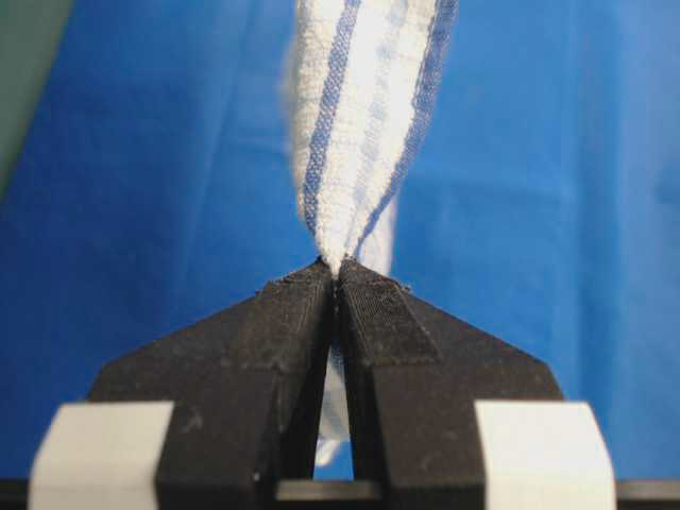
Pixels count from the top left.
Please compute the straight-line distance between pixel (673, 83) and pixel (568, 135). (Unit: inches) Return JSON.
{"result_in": 4.3}
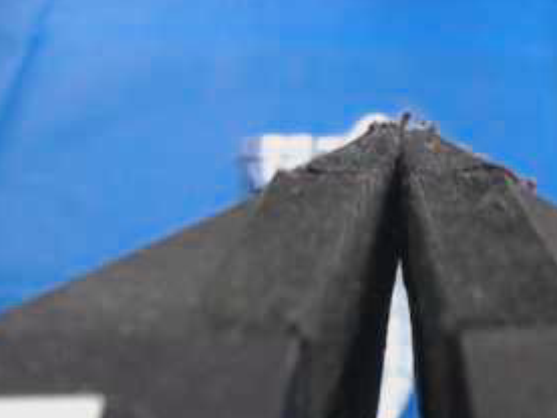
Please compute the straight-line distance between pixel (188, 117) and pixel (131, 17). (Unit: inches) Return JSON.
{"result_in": 4.3}
